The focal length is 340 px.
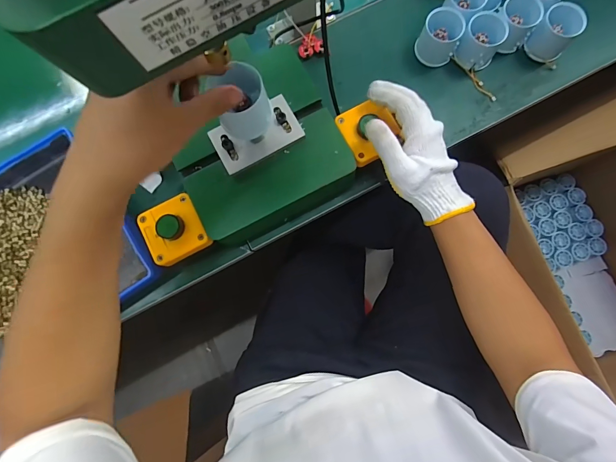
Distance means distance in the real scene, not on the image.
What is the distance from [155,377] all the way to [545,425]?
107.5 cm

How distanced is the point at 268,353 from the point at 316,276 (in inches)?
5.79

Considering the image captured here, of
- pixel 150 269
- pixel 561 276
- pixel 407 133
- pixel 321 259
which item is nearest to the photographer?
pixel 407 133

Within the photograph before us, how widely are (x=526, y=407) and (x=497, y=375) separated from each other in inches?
2.49

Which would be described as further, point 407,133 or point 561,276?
point 561,276

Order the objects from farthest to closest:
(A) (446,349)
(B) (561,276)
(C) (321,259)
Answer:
(B) (561,276), (C) (321,259), (A) (446,349)

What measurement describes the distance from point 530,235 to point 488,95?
14.68 inches

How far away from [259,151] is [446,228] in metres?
0.24

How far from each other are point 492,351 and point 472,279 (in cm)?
9.2

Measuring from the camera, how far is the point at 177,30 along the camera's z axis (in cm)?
13.9

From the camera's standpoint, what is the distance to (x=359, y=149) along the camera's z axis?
404 mm

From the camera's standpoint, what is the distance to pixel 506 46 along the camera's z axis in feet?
1.54

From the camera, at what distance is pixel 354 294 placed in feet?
1.97

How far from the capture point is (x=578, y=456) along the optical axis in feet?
0.90

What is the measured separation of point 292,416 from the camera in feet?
1.46

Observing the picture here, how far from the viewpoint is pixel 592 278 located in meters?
1.10

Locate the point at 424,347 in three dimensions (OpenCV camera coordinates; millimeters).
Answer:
(172, 171, 498)

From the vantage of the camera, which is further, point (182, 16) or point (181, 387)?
point (181, 387)

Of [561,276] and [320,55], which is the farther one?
[561,276]

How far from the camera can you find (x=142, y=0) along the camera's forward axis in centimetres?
12.1

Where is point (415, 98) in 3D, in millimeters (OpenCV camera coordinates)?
(123, -151, 376)

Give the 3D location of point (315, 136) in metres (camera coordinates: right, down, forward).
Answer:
(0.009, -0.112, 0.398)

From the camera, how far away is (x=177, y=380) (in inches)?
44.03
